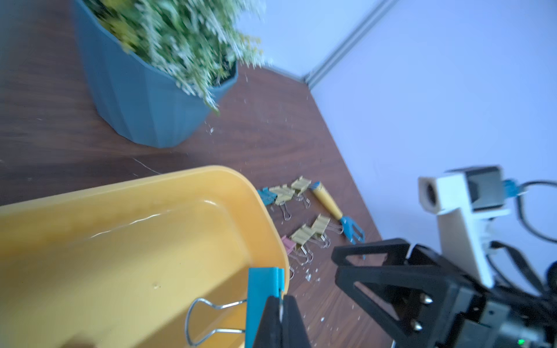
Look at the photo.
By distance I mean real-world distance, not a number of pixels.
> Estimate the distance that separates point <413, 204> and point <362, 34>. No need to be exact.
479 millimeters
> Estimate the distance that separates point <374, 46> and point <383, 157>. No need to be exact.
294 millimeters
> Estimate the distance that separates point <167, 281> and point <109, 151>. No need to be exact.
150 millimeters
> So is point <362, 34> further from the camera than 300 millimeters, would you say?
yes
